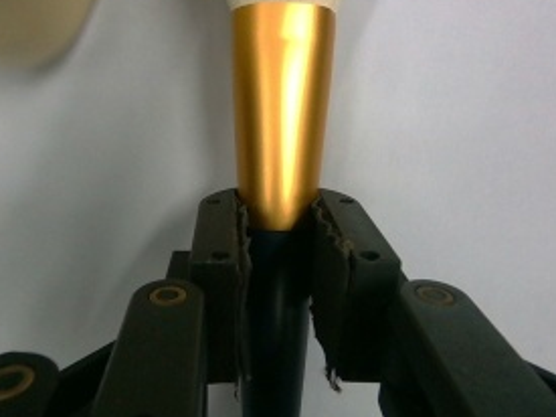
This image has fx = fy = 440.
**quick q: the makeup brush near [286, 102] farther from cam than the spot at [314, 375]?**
No

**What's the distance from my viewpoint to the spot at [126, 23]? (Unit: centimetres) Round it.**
11cm.

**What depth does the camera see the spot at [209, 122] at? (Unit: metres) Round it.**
Its depth is about 0.11m.

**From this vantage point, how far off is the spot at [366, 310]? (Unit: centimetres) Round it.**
The camera is 7cm from the spot at [366, 310].

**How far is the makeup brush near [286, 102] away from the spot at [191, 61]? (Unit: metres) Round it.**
Straight line: 0.04m.

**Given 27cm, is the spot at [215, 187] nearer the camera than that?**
Yes

